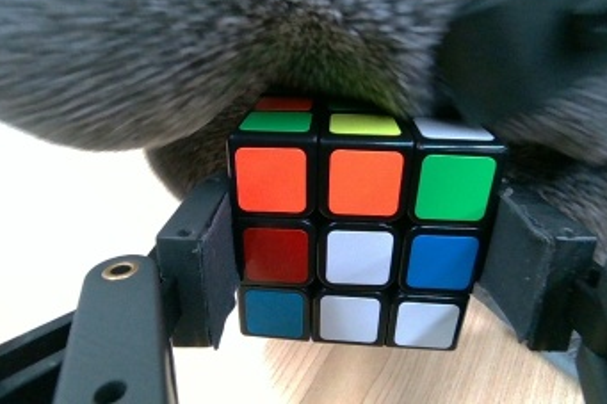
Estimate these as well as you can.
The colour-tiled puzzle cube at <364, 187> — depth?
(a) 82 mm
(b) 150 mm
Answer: a
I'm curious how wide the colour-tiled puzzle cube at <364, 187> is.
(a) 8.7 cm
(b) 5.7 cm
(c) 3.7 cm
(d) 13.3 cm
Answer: b
